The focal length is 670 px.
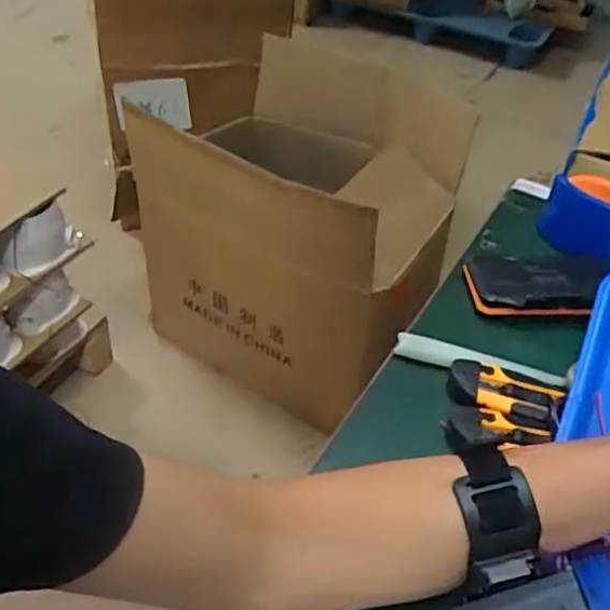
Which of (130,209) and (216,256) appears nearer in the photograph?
(216,256)

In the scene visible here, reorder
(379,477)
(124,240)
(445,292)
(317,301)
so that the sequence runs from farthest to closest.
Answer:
1. (124,240)
2. (317,301)
3. (445,292)
4. (379,477)

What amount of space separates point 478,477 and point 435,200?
105.7cm

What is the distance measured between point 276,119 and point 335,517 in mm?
1217

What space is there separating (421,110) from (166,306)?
0.657m

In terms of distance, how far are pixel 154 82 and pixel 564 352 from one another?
1.277 meters

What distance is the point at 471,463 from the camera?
33.5 centimetres

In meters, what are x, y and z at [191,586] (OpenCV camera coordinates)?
(-0.051, 0.128, 0.306)

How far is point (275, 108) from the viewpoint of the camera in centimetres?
140.5

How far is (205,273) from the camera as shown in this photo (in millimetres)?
1247

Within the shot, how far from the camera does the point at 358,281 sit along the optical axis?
1.031 metres

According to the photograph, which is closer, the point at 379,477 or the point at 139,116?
the point at 379,477

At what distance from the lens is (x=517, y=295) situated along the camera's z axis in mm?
535

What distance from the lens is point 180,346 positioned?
1.457m

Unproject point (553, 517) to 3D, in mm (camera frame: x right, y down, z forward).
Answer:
(120, 103, 323)

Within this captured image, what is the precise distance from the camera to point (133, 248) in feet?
5.878

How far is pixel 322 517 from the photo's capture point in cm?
31.8

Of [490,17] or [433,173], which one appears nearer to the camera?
[433,173]

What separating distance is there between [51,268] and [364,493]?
951mm

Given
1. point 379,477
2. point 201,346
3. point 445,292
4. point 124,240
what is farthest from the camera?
point 124,240

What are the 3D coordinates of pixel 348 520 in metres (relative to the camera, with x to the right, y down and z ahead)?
(0.021, 0.103, 0.321)

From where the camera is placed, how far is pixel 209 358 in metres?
1.424

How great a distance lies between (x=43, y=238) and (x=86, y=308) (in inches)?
7.33
